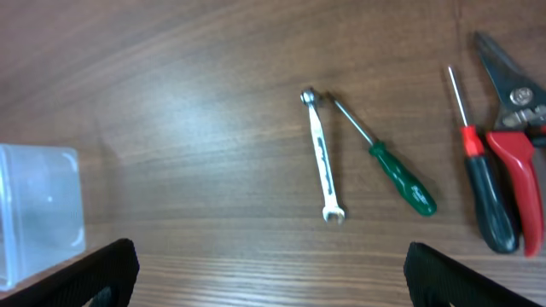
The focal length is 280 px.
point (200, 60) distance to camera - 0.320m.
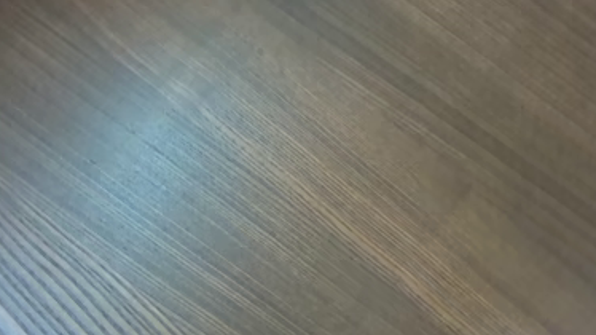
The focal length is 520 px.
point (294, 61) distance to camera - 0.414m.
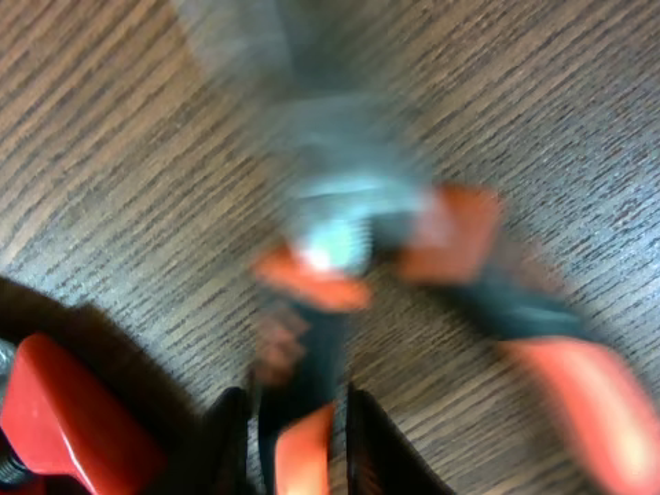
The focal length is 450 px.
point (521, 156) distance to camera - 0.089m.
